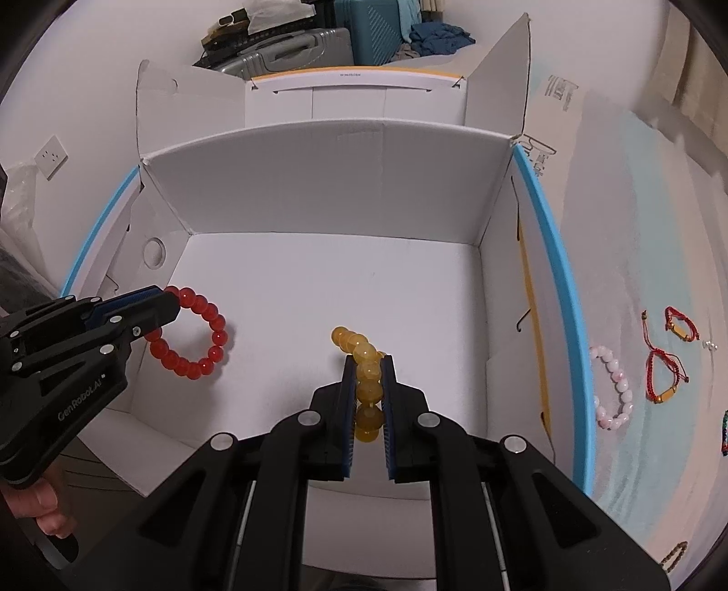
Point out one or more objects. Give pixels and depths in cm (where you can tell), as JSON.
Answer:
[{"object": "pink bead bracelet", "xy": [619, 386]}, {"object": "yellow bead bracelet", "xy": [364, 359]}, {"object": "box", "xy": [328, 191], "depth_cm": 22.3}]

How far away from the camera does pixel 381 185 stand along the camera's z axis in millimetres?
212

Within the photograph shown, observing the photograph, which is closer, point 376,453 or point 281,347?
point 376,453

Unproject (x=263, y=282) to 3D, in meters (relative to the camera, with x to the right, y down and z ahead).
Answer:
(-0.102, -0.012, 0.248)

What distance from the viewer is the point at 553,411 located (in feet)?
0.314

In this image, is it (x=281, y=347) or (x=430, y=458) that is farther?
(x=281, y=347)

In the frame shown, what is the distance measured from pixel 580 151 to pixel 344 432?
606 mm

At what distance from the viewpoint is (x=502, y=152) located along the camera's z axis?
16.5 cm

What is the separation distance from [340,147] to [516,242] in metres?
0.139

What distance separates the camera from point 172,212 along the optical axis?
9.73 inches

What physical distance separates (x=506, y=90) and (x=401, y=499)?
32.8 cm

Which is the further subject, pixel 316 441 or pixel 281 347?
pixel 281 347

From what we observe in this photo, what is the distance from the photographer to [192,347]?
220 mm

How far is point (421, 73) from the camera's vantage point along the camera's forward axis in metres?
0.308

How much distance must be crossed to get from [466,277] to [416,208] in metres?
0.075

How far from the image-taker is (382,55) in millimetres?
675

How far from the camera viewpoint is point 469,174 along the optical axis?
189mm

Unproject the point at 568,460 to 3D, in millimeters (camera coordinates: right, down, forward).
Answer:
(76, 64, 74)
